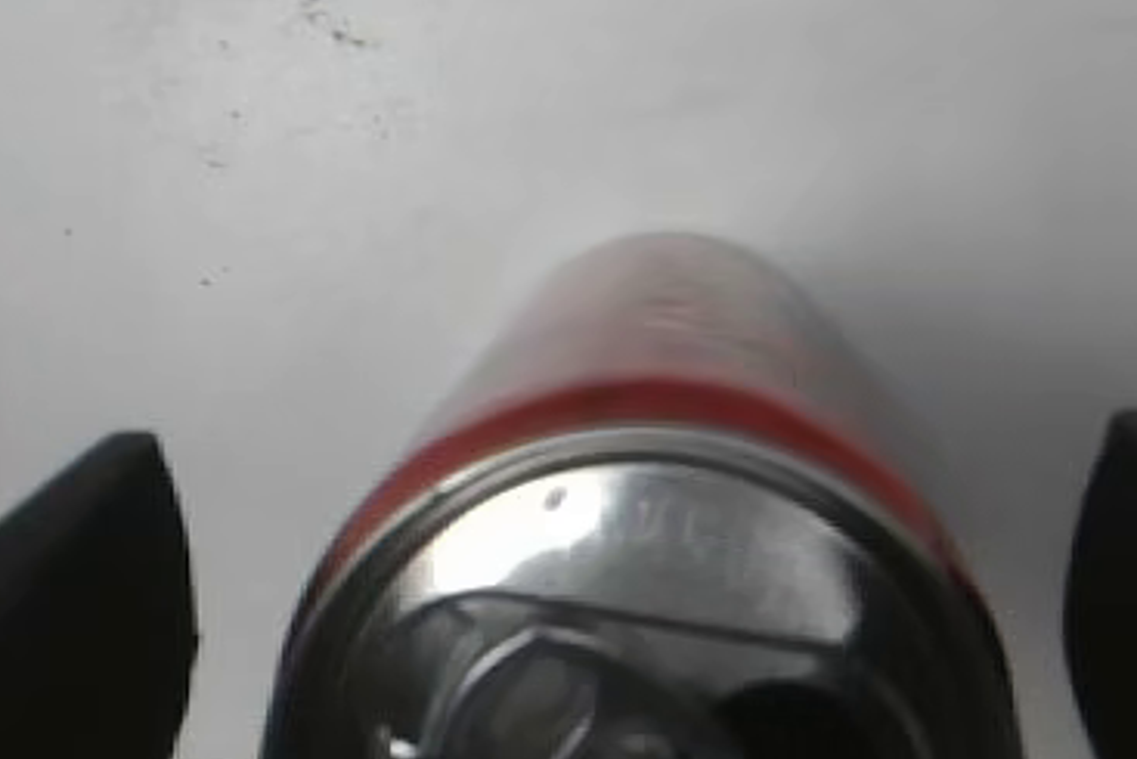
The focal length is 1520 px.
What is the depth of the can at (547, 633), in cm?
11.2
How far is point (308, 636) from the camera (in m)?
0.111
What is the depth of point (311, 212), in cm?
25.0
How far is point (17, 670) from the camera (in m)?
0.090
